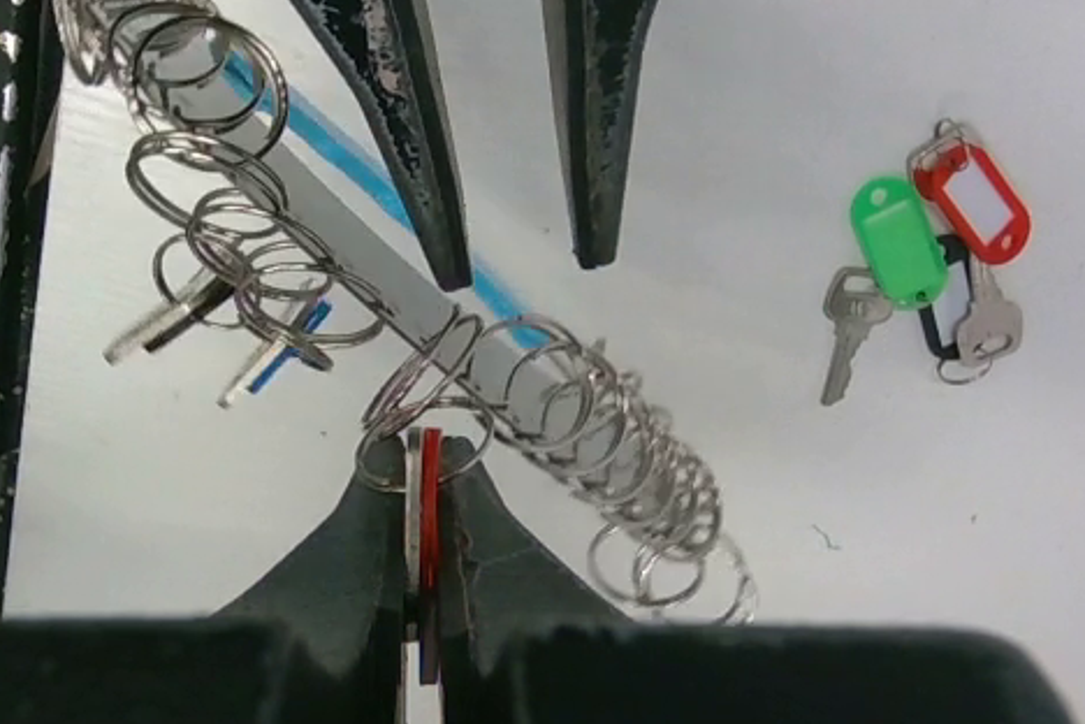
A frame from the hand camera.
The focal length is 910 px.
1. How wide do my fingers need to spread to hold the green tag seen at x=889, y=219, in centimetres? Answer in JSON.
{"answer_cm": 2.2}
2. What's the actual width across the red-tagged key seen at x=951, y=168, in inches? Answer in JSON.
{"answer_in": 0.9}
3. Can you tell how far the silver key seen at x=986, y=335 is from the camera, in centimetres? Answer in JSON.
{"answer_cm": 31.8}
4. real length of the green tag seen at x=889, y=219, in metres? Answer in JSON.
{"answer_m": 0.047}
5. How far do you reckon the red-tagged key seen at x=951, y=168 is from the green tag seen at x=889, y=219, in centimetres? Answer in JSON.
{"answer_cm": 2.4}
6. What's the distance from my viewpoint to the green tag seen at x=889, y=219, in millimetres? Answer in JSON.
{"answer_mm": 300}
